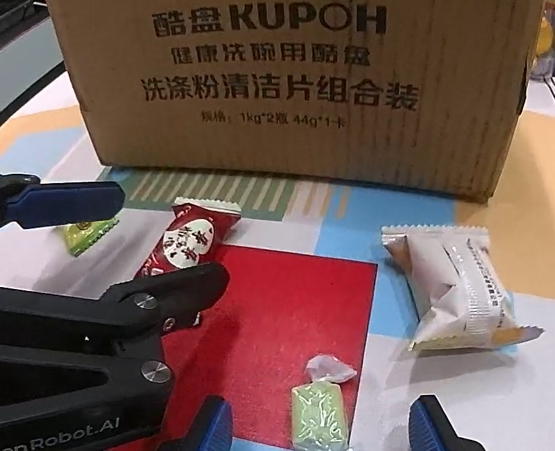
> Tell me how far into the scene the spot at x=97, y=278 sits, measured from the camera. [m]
0.186 meters
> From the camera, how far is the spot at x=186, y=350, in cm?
15.2 centimeters
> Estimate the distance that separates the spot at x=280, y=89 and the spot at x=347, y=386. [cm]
12.9 centimeters
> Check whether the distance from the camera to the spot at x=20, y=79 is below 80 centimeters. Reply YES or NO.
NO
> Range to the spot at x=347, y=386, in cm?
13.4 centimeters
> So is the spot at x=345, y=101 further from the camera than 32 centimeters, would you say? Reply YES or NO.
NO
